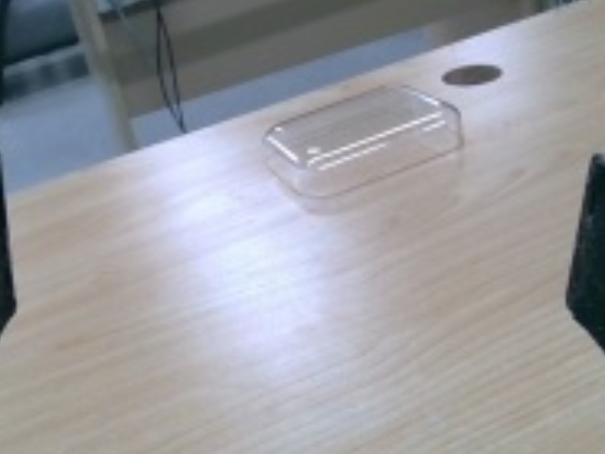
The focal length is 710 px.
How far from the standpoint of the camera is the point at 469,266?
399 millimetres

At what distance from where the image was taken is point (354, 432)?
313 mm

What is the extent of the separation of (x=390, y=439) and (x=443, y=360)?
0.052 metres

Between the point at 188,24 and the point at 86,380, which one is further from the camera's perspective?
the point at 188,24

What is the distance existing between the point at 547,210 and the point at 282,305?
6.52 inches

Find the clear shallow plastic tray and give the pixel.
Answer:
(367, 135)

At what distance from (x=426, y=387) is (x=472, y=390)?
0.063 ft

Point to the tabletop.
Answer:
[472, 80]

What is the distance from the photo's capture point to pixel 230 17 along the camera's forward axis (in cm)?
140.9

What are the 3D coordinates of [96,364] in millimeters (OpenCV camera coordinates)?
(-113, 75, 382)

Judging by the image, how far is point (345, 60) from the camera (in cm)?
156.8

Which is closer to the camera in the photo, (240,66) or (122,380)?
(122,380)

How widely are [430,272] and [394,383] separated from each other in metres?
0.086

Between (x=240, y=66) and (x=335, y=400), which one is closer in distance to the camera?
(x=335, y=400)

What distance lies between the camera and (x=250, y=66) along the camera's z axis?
148.2 cm

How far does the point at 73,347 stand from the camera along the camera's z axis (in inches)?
15.71

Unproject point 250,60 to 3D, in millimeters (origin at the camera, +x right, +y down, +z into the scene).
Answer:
(-112, -351, 1473)

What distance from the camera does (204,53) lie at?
1.426 m

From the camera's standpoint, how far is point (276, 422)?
1.066ft
